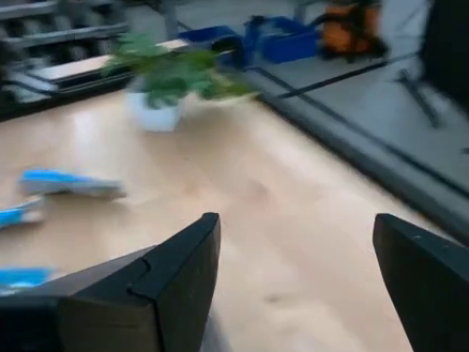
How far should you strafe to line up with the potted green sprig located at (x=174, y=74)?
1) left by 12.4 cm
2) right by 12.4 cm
1) left by 12.4 cm
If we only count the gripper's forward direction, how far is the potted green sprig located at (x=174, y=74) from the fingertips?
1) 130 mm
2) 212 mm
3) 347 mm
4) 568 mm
3) 347 mm
